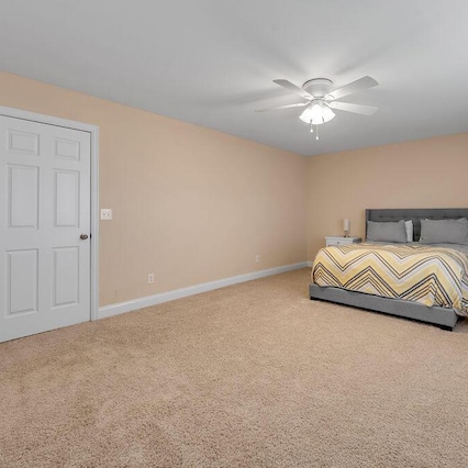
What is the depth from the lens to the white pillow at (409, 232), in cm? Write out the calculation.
Edges: (408, 220), (410, 242)
Physical size across the view ≈ 35.1 cm
Size in pixels = √((410 − 408)² + (242 − 220)²) = 22 px
Focal length ≈ 310 px
Depth = focal length × physical size ÷ size in pixels = 310 × 35.1 ÷ 22 = 494.6 cm
